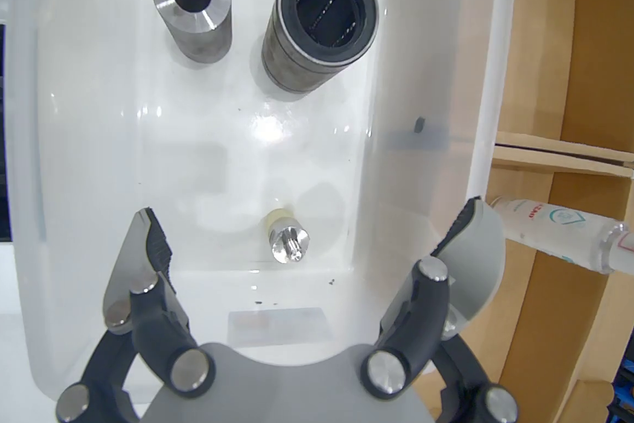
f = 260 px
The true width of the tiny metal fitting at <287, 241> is 1.0 in.
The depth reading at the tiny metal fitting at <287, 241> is 6.5 in.
